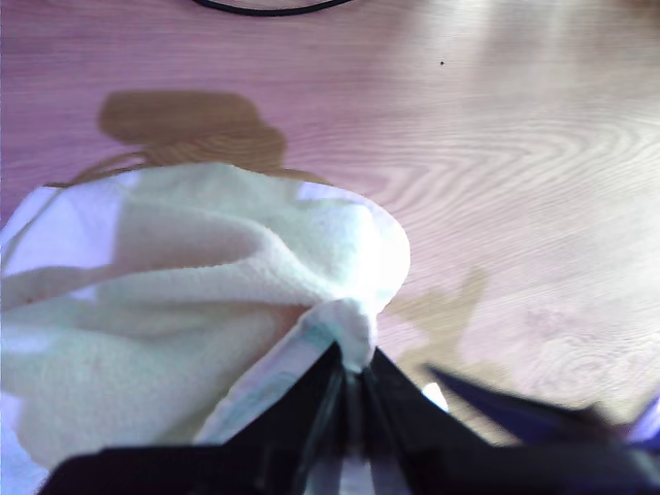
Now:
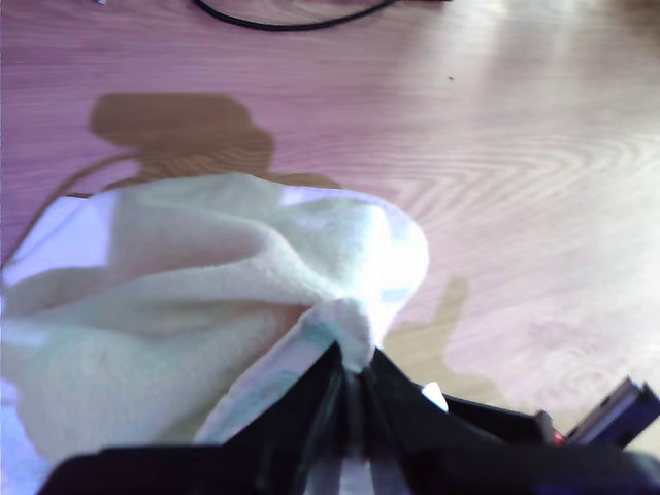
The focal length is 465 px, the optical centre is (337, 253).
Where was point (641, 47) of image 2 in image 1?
[639, 30]
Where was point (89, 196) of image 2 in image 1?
[67, 186]
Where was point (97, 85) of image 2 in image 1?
[78, 73]
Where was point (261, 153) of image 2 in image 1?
[247, 141]
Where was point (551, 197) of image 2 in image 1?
[546, 183]
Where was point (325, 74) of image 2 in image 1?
[312, 60]
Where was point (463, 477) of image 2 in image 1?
on the gripper
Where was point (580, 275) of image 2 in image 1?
[577, 263]
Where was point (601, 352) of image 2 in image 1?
[600, 340]
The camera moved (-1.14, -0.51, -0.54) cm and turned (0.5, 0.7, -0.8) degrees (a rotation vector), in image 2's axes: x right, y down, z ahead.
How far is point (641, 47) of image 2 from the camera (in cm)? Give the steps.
Match in image 1: (639, 30)
Lens distortion: small
With the camera's turn undone = (639, 30) rotated by (-0.5, -0.7, 0.8) degrees = (633, 41)
Parallax in x = 633 - 641 = -8 px, too small to triangulate
Depth by eye ≈ 47.9 cm
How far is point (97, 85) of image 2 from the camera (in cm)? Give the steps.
Match in image 1: (78, 73)
Lens distortion: small
With the camera's turn undone = (78, 73) rotated by (-0.5, -0.7, 0.8) degrees = (74, 73)
Parallax in x = 74 - 97 = -23 px
Pixels from centre = 74 - 337 = -263 px
Depth = (focal length × move right - pixels from centre × move ahead) / parallax = (465 × (-1.14) - (-263) × (-0.54)) / (-23) = (-530.1 - 142.02) / (-23) = -672.12 / (-23) = 29.2 cm
